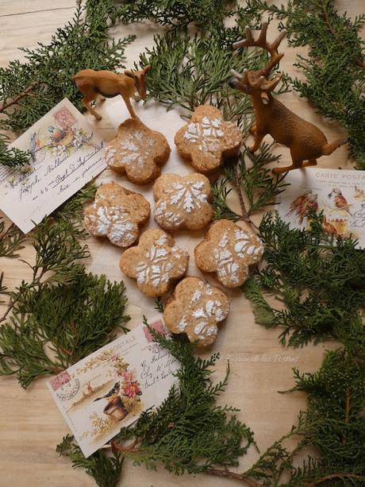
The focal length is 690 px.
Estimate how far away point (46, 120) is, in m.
0.638
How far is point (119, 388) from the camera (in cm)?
59.8
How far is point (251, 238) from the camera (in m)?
0.601
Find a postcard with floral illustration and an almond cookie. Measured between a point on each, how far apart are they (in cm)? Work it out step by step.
Postcard with floral illustration: pixel (113, 386), depth ≈ 59.8 cm
Almond cookie: pixel (208, 139), depth ≈ 61.3 cm
Difference in the image plane ≈ 23.2 cm
Depth difference = 61.3 - 59.8 = 1.5 cm
Straight-line distance = sqrt(difference in the image plane^2 + depth difference^2) = sqrt(23.2^2 + 1.5^2) = 23.2 cm
